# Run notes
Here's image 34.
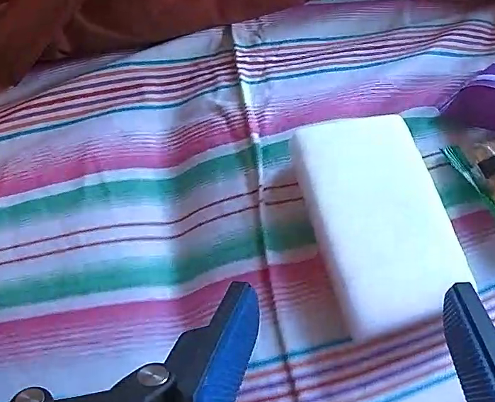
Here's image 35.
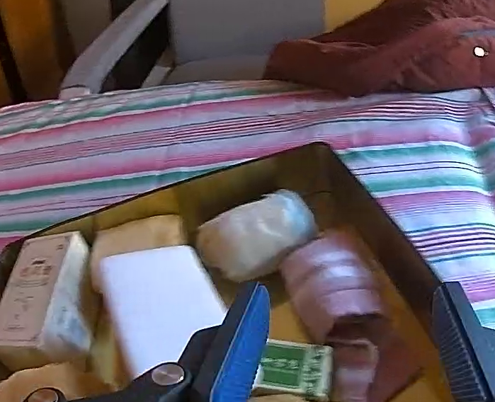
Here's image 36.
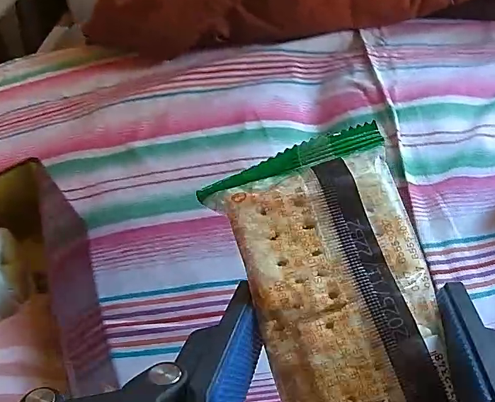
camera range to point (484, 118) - 246 mm
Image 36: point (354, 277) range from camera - 109 mm
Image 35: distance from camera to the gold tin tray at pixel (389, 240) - 259 mm
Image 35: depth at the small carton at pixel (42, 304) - 249 mm
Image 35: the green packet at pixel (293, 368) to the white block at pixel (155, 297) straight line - 80 mm
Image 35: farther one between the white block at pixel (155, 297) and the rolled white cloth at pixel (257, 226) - the rolled white cloth
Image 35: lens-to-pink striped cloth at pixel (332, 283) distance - 240 mm
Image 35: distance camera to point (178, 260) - 243 mm
